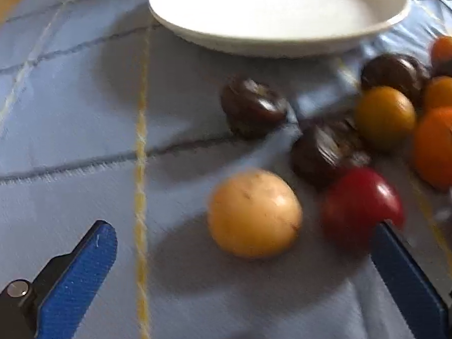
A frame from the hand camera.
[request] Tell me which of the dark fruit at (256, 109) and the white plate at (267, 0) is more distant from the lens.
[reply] the white plate
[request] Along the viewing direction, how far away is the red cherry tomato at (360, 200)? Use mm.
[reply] 123 mm
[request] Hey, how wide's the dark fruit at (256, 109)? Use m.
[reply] 0.034 m
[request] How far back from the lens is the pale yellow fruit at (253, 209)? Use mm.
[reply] 129 mm
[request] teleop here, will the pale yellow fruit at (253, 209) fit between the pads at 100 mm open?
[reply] yes
